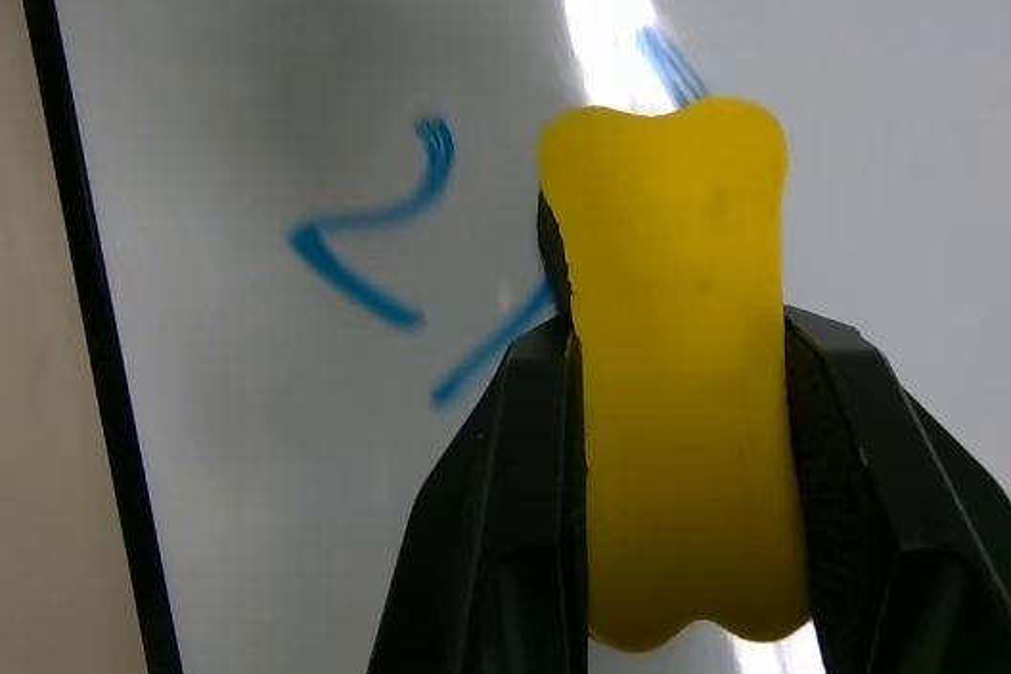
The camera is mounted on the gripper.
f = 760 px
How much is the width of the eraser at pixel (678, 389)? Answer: 2.3 centimetres
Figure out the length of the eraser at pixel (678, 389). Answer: 5.8 centimetres
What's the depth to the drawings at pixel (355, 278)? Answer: 12.3 centimetres
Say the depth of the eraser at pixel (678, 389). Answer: 8.4 centimetres
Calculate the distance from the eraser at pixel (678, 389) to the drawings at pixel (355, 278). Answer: 6.3 centimetres
